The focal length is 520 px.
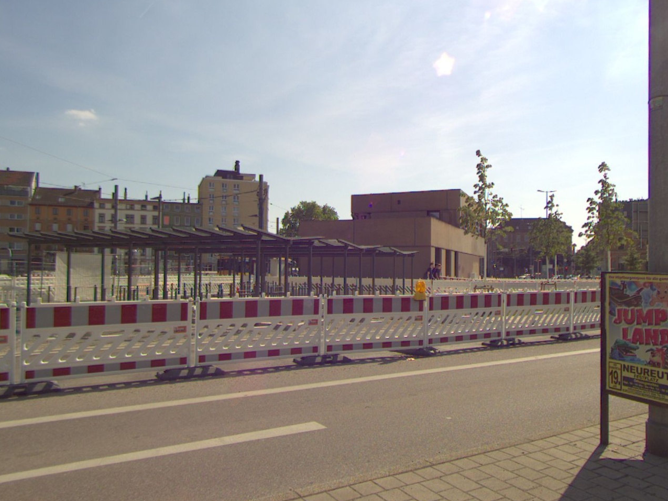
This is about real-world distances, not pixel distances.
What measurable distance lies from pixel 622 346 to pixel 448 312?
12.0 meters

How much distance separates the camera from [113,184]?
120 feet

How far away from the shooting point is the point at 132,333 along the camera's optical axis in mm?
12420

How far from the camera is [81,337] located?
38.6 feet

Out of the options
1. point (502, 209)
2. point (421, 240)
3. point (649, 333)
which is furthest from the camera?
point (421, 240)

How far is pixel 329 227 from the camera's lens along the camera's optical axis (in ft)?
111

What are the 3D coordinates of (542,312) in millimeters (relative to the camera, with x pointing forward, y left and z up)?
(16023, -6499, -1856)

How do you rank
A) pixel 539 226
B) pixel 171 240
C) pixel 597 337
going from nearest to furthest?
pixel 597 337, pixel 171 240, pixel 539 226

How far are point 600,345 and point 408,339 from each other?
18.7 feet

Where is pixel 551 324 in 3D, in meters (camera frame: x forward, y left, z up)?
(11.61, -4.92, -1.60)

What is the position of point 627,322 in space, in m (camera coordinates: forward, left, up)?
(3.69, -2.10, -0.50)

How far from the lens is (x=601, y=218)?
71.9 ft

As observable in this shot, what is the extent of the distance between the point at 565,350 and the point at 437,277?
19.0m

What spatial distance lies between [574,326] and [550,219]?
700 inches

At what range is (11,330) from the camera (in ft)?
43.2

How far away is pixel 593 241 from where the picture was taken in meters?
21.3

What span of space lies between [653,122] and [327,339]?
6038 millimetres

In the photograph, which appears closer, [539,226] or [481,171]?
[481,171]

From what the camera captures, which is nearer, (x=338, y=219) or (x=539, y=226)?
(x=539, y=226)

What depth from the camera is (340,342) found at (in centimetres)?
884

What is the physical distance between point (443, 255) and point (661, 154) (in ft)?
110

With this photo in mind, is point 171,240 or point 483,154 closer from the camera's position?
point 171,240

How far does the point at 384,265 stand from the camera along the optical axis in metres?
32.3
